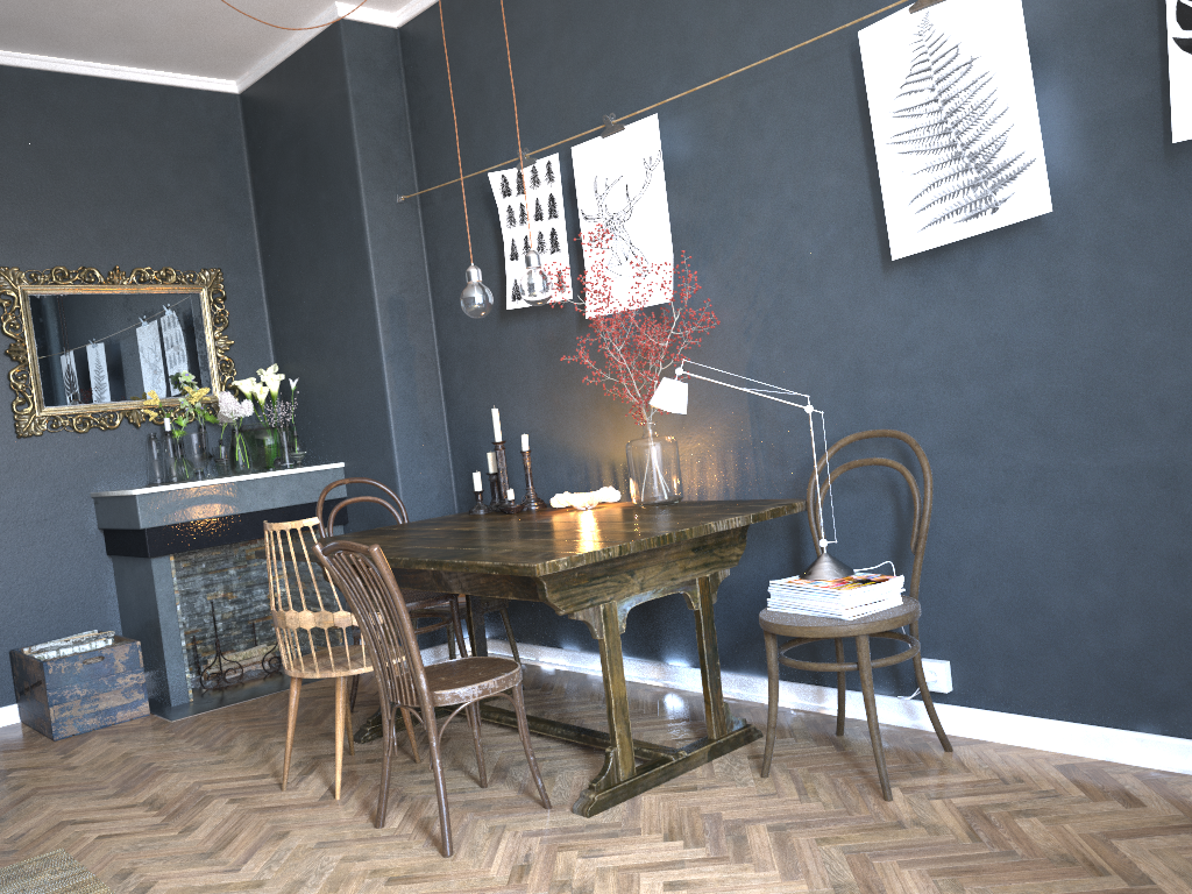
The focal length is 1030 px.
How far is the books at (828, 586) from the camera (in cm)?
288.3
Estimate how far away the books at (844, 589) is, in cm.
288.2
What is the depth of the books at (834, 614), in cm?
288.9
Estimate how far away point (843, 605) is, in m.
2.887
